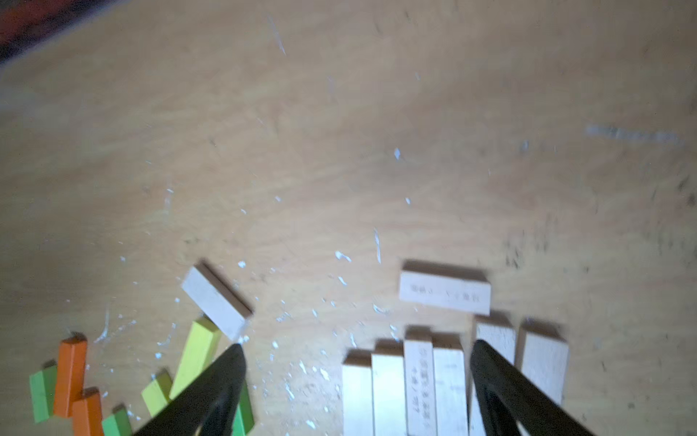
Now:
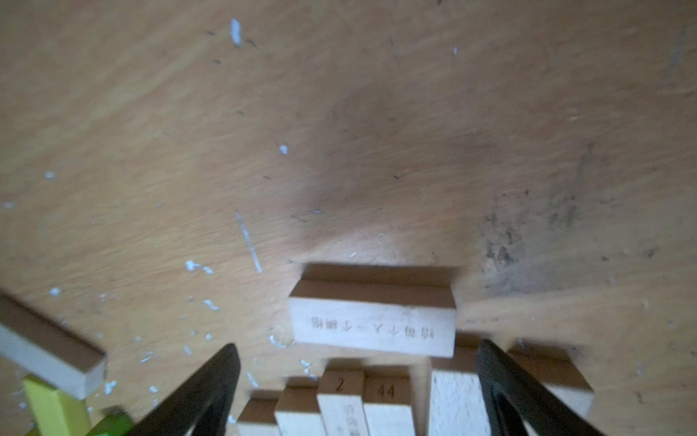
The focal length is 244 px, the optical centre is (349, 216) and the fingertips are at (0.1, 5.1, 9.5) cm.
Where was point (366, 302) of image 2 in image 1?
[443, 276]
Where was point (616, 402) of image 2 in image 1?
[591, 368]
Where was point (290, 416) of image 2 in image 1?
[382, 358]
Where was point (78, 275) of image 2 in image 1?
[263, 255]
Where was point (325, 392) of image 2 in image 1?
[409, 340]
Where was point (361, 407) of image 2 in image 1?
[431, 351]
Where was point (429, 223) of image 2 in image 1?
[475, 243]
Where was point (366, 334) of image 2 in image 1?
[441, 296]
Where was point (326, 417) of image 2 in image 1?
[407, 359]
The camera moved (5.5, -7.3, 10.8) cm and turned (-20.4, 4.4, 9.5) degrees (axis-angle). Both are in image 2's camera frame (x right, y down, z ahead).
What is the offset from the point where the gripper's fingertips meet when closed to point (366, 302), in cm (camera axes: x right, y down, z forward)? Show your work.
In image 1: (443, 276)
Lens distortion: small
Corrected for the turn = (443, 276) rotated by (20.4, -4.4, -9.5) degrees = (422, 174)
Parallax in y = 174 − 302 = -128 px
Pixels from centre = 174 − 216 = -42 px
Depth = (focal length × move down − pixels from centre × move ahead) ÷ parallax = (244 × (-7.3) − (-42) × 10.8) ÷ (-128) = (-1781.2 − (-453.6)) ÷ (-128) = -1327.6 ÷ (-128) = 10.4 cm
Right of the camera ≈ 0.7 cm
Down from the camera ≈ 3.4 cm
From the fingertips = (right, down, depth) − fingertips = (0.7, 3.4, 10.4) − (0.1, 5.1, 9.5) = (0.6, -1.7, 0.9) cm
Between the fingers? no
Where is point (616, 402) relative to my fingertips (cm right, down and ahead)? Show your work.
In image 1: (591, 368)
Lens distortion: small
Corrected for the turn = (591, 368) rotated by (20.4, -4.4, -9.5) degrees = (545, 229)
Parallax in y = 229 − 402 = -173 px
Pixels from centre = 229 − 216 = 13 px
Depth = (focal length × move down − pixels from centre × move ahead) ÷ parallax = (244 × (-7.3) − 13 × 10.8) ÷ (-173) = (-1781.2 − 140.4) ÷ (-173) = -1921.6 ÷ (-173) = 11.1 cm
Right of the camera ≈ 12.2 cm
Down from the camera ≈ 7.9 cm
From the fingertips = (right, down, depth) − fingertips = (12.2, 7.9, 11.1) − (0.1, 5.1, 9.5) = (12.1, 2.8, 1.6) cm
Between the fingers? no
